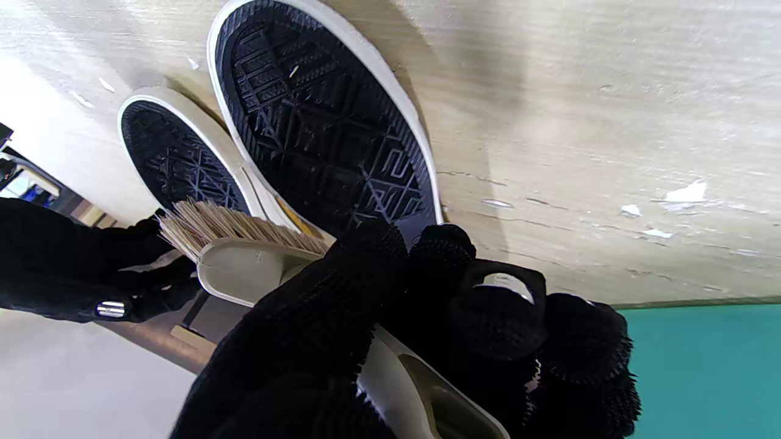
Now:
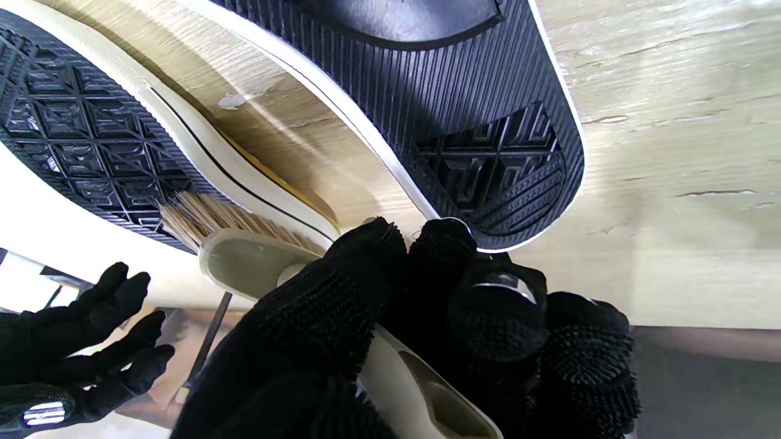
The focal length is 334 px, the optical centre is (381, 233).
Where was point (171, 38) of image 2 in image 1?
hidden
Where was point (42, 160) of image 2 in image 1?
[156, 180]
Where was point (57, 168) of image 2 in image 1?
[164, 187]
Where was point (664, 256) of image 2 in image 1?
hidden
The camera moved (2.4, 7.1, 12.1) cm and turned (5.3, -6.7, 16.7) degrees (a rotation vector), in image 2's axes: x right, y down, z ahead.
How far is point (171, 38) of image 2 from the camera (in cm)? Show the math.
Match in image 1: hidden, so can't triangulate
Depth by eye ≈ 16.5 cm
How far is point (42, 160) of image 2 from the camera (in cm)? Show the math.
Match in image 1: (156, 180)
Lens distortion: small
With the camera's turn undone = (156, 180) rotated by (-5.3, 6.7, -16.7) degrees = (208, 270)
Shift in x = 208 - 42 = 166 px
Pixels from centre = 208 - 381 = -173 px
Depth = (focal length · move right - pixels from centre · move ahead) / shift = (334 · 2.4 - (-173) · 12.1) / 166 = (801.6 - (-2093.3)) / 166 = 2894.9 / 166 = 17.4 cm
